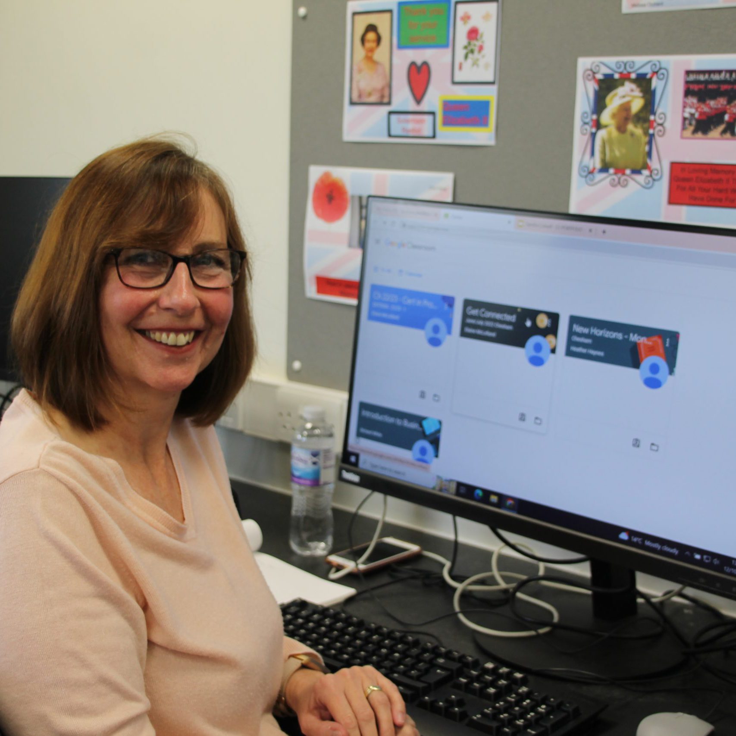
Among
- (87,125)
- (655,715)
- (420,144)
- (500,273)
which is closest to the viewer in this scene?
(655,715)

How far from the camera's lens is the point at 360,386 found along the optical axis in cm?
134

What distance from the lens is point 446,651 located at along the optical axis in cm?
108

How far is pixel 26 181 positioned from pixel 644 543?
122cm

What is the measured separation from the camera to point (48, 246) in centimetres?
93

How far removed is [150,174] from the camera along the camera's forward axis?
0.94 meters

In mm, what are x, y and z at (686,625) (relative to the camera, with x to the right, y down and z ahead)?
(430, 347, 1261)

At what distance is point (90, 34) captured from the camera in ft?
6.58

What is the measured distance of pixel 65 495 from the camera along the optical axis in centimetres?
82

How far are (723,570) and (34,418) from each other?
744 mm

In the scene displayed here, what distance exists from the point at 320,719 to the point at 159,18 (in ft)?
4.67

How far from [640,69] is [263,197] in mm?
745

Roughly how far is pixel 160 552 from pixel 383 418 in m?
0.47

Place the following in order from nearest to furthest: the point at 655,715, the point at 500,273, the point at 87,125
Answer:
the point at 655,715 < the point at 500,273 < the point at 87,125

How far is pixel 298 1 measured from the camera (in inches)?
63.9

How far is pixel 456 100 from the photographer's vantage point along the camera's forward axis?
146 centimetres

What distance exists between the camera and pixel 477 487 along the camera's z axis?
123cm

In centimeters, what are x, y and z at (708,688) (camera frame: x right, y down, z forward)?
(40, 38, 110)

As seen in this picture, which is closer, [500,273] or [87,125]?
[500,273]

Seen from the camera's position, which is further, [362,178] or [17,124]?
[17,124]

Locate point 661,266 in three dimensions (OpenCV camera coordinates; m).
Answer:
(0.33, -0.11, 1.05)

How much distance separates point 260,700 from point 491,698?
245 millimetres

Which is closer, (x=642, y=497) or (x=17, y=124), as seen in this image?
(x=642, y=497)
